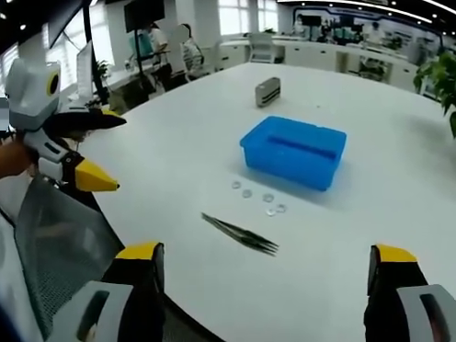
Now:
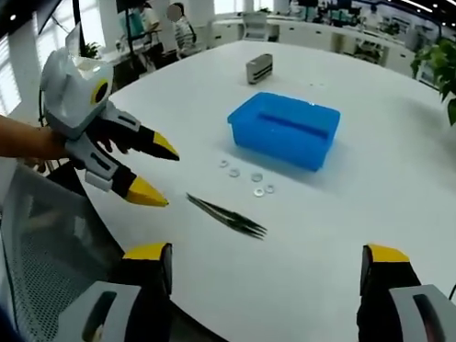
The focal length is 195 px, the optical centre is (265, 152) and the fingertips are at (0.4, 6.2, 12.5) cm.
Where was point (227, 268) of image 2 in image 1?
[240, 282]
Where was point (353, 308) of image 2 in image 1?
[360, 310]
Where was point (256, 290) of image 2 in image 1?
[268, 301]
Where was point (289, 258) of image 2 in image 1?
[299, 272]
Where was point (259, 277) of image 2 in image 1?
[271, 289]
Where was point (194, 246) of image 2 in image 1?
[207, 262]
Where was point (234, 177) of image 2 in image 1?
[247, 198]
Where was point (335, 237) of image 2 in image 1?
[342, 251]
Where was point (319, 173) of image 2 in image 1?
[328, 192]
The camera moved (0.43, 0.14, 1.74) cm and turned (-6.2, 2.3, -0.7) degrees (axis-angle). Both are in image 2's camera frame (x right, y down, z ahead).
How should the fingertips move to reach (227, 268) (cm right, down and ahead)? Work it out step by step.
Same point in image 1: (240, 282)
Lens distortion: too large to triangulate
Estimated depth ~ 18.4 cm
Right of the camera ~ -4.1 cm
Down from the camera ~ 12.8 cm
Offset = (right, down, depth) - fingertips = (-4.1, 12.8, 18.4) - (0.4, 6.2, 12.5) = (-4.5, 6.6, 5.9) cm
Between the fingers? no
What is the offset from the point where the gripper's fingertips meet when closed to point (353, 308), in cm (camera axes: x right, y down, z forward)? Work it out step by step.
Same point in image 1: (360, 310)
Lens distortion: too large to triangulate
Estimated depth ~ 14.2 cm
Right of the camera ~ 9.5 cm
Down from the camera ~ 16.7 cm
Offset = (right, down, depth) - fingertips = (9.5, 16.7, 14.2) - (0.4, 6.2, 12.5) = (9.1, 10.5, 1.7) cm
Between the fingers? no
